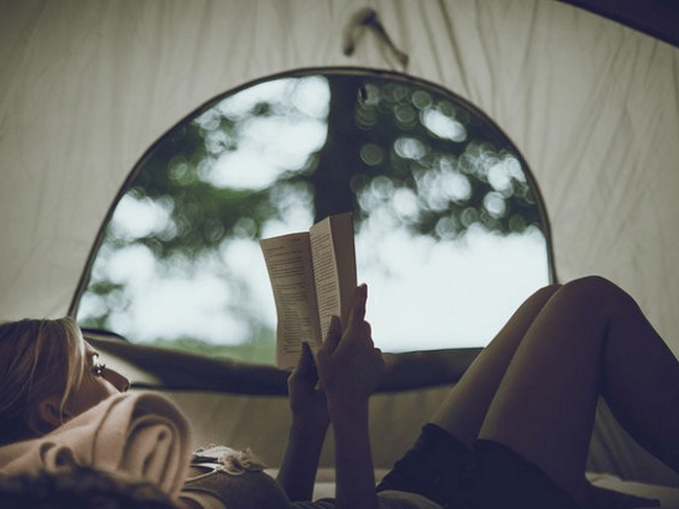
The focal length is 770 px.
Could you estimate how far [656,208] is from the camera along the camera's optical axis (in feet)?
7.09

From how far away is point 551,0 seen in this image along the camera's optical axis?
2.27 metres

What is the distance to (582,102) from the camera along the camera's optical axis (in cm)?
228

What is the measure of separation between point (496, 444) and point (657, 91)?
1.44 meters

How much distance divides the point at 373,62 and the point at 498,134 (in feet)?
1.49

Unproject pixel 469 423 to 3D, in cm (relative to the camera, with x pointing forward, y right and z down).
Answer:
(140, 24, 31)

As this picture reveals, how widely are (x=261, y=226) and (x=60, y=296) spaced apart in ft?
16.2

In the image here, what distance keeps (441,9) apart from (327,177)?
4.30 meters

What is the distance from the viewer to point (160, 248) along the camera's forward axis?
7.41 m

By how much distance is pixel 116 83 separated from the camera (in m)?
2.19

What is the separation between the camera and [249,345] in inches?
289

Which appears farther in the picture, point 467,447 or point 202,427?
point 202,427

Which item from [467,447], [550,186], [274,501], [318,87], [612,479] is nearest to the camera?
[274,501]

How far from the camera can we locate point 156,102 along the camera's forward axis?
90.1 inches

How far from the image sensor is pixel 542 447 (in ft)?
3.59

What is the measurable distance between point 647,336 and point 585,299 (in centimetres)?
11

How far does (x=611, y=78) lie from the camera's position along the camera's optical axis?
224 centimetres

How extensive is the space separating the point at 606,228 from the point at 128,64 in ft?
4.79

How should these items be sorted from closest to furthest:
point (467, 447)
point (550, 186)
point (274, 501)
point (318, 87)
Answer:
point (274, 501), point (467, 447), point (550, 186), point (318, 87)

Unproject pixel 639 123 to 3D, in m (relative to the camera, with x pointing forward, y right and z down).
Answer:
(2.20, 0.85, -0.37)

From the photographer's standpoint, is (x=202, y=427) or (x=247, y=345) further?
(x=247, y=345)

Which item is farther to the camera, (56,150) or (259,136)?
(259,136)

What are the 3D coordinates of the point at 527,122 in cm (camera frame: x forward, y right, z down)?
(240, 58, -41)
